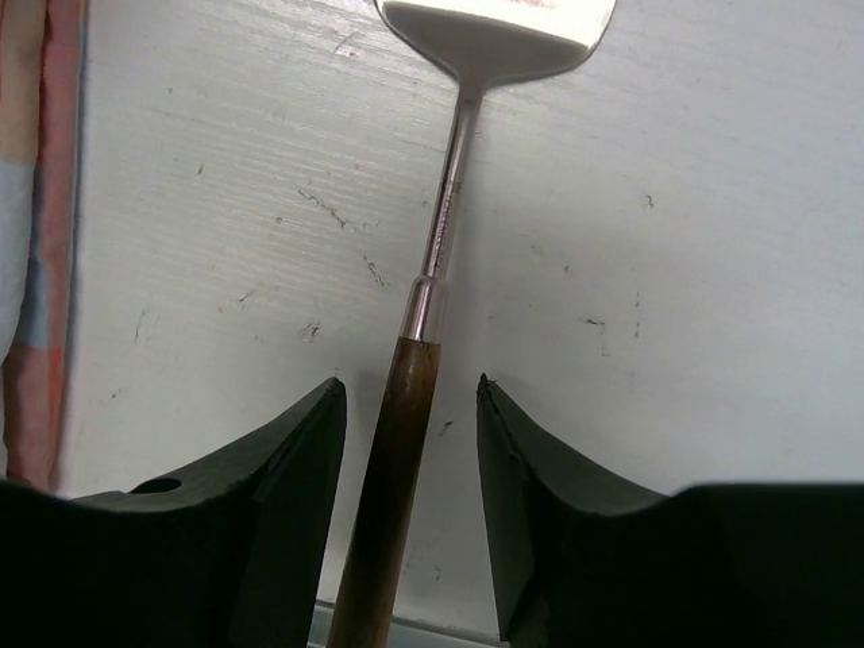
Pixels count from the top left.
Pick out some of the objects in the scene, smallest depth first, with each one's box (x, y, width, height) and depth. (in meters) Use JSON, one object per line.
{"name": "striped cloth", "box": [0, 0, 84, 490], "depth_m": 0.128}
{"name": "metal spatula", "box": [328, 0, 288, 648], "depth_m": 0.129}

